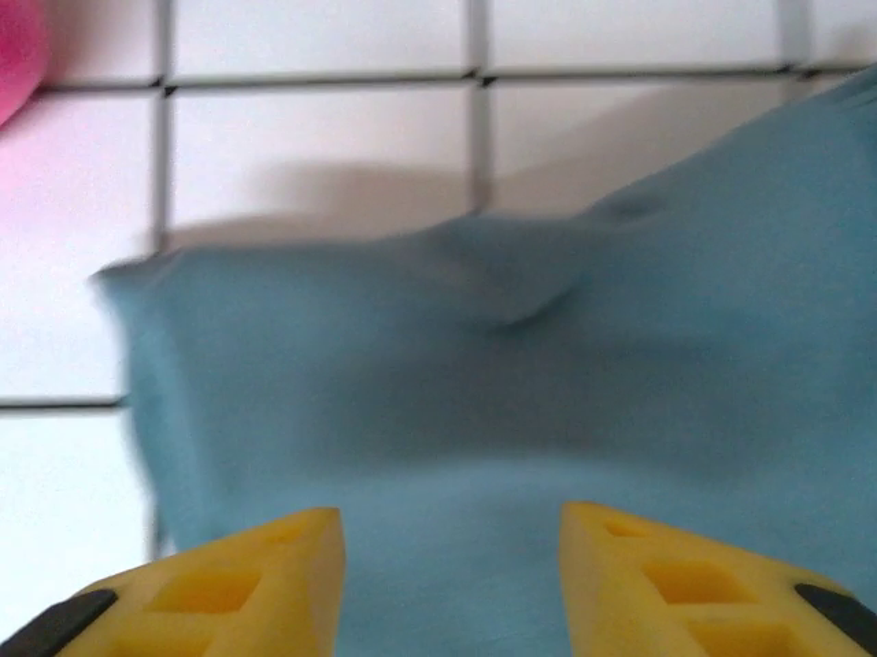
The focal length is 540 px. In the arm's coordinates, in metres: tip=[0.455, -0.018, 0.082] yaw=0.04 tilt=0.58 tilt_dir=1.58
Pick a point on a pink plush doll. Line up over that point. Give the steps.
Pink plush doll: pixel (32, 69)
Where the gripper would land: (445, 480)
Error right in the picture ≈ -0.111 m
Error up in the picture ≈ 0.115 m
Picture right, in the arm's axes = (cos(yaw), sin(yaw)) = (cos(0.04), sin(0.04)) = (0.999, 0.040)
Picture up, in the arm's axes = (-sin(yaw), cos(yaw)) = (-0.040, 0.999)
Move = error right * picture right + error up * picture up = -0.111 * (0.999, 0.040) + 0.115 * (-0.040, 0.999) = (-0.115, 0.110) m
New position = tip + move = (0.455, -0.018) + (-0.115, 0.110) = (0.340, 0.092) m
Length of the move = sqrt((-0.115)^2 + 0.110^2) = 0.159 m
Lined up to begin with (within 0.02 m)? 0.159 >= 0.02, so no
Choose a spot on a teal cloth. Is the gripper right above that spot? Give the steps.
Teal cloth: pixel (655, 355)
Where the gripper would land: (445, 480)
Error right in the picture ≈ 0.062 m
Error up in the picture ≈ 0.035 m
Picture right, in the arm's axes = (cos(yaw), sin(yaw)) = (cos(0.04), sin(0.04)) = (0.999, 0.040)
Picture up, in the arm's axes = (-sin(yaw), cos(yaw)) = (-0.040, 0.999)
Move = error right * picture right + error up * picture up = 0.062 * (0.999, 0.040) + 0.035 * (-0.040, 0.999) = (0.061, 0.037) m
New position = tip + move = (0.455, -0.018) + (0.061, 0.037) = (0.516, 0.019) m
Length of the move = sqrt(0.061^2 + 0.037^2) = 0.071 m
Lined up (within 0.02 m)? 0.071 >= 0.02, so no
